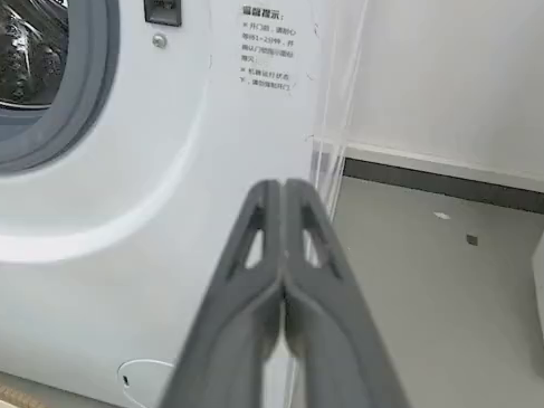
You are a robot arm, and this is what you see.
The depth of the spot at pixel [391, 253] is 85.4 cm.
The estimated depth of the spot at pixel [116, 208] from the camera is 43.4 cm.
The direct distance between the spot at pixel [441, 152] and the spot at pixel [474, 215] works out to 12.2 cm.
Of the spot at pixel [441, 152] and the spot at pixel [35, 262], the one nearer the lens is the spot at pixel [35, 262].
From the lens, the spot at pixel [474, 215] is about 92.5 cm away.
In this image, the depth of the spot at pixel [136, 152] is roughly 39.5 cm.
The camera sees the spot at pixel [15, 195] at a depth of 46.0 cm.
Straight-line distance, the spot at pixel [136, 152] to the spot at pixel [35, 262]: 15.8 cm.
